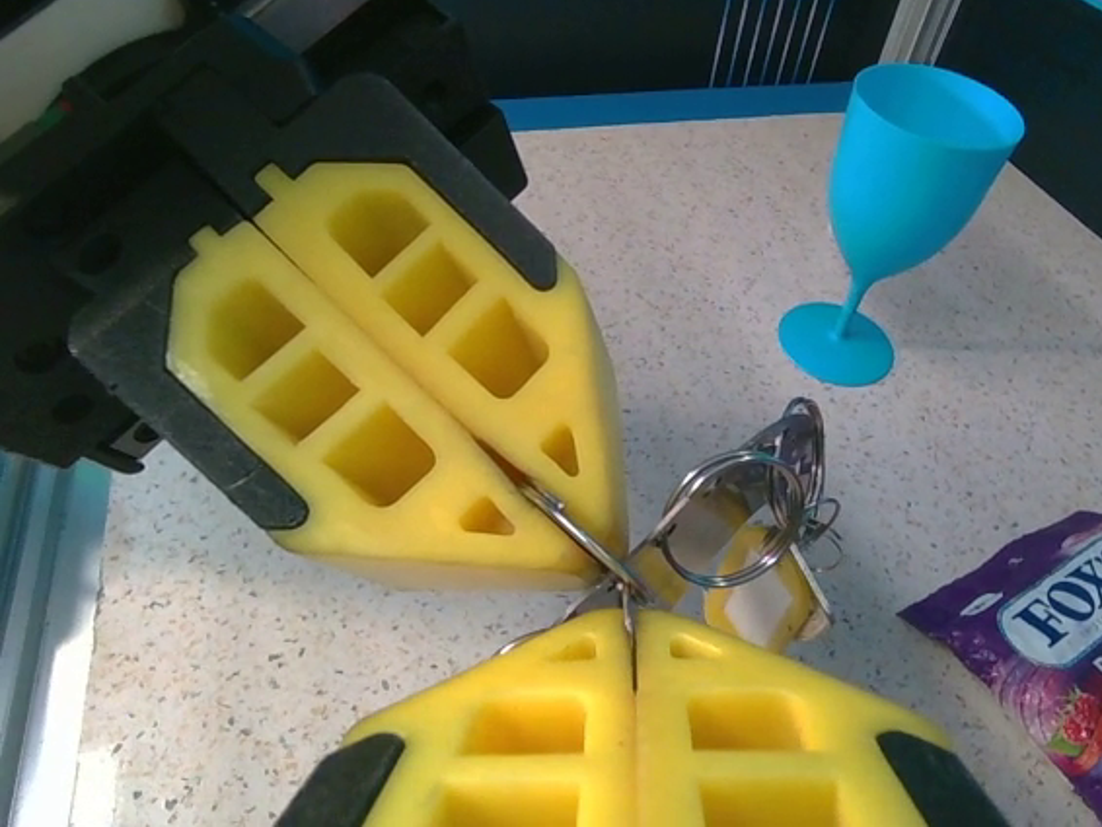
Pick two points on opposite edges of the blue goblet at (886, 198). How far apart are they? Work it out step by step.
Actual span ~ 18.2 cm
Endpoints: (795, 361), (957, 75)
Span in pixels = sqrt((957 - 795)**2 + (361 - 75)**2) = 329 px
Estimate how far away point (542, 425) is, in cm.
9.9
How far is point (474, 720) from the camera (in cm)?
6.8
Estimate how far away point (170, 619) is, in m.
0.315
